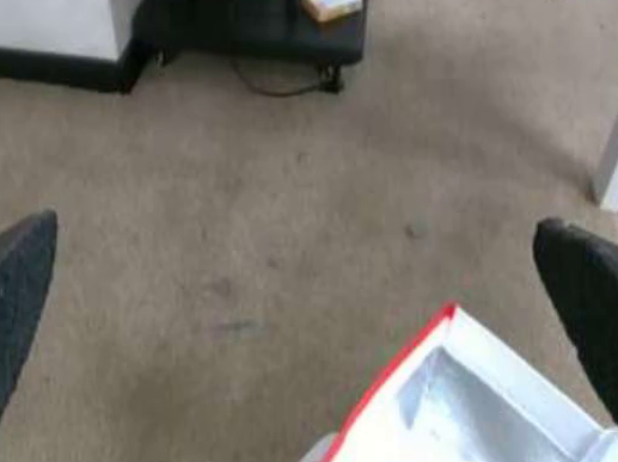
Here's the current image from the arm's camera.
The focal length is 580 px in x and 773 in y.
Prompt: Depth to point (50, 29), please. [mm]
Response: 927 millimetres

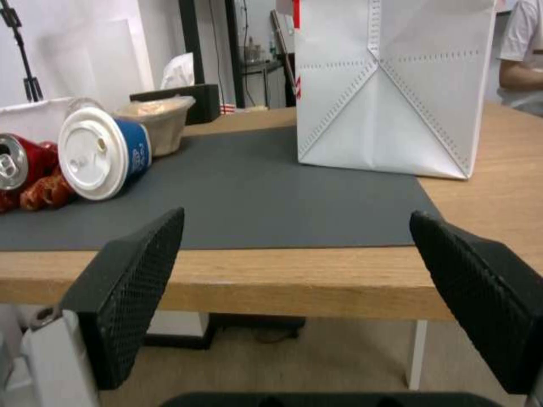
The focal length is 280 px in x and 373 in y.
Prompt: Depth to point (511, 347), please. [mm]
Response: 70 millimetres

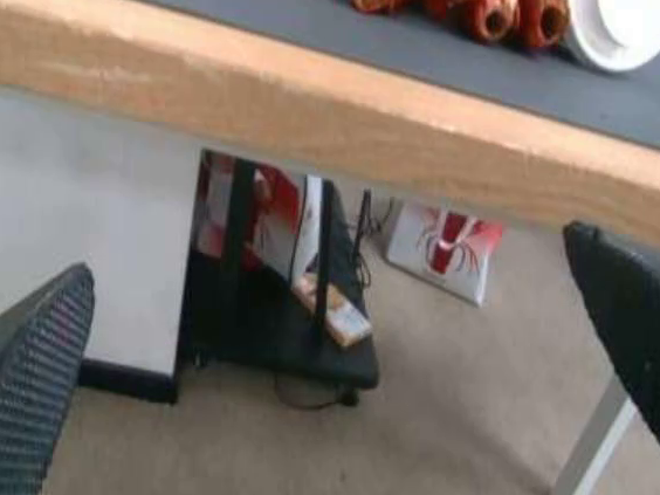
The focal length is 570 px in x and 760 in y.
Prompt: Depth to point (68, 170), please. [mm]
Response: 830 millimetres

